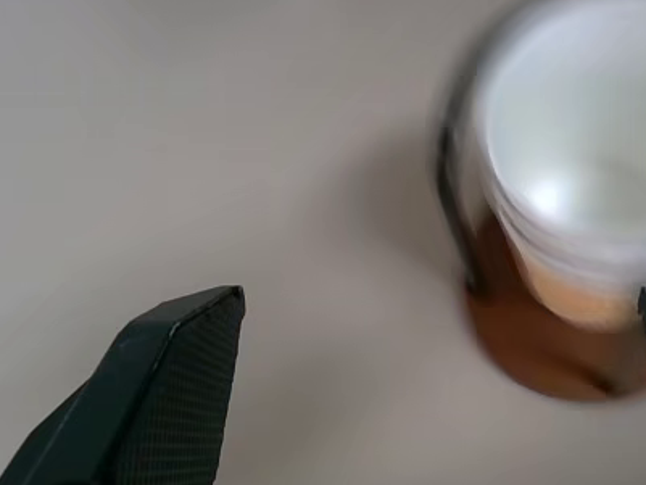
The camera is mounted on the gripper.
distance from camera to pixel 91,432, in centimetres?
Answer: approx. 6.2 cm
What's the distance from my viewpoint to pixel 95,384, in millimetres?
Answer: approx. 68 mm
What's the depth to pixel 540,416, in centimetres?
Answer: approx. 24.2 cm
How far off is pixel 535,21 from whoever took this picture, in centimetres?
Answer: approx. 18.6 cm
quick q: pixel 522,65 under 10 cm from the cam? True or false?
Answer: false
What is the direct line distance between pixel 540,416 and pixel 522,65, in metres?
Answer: approx. 0.135 m
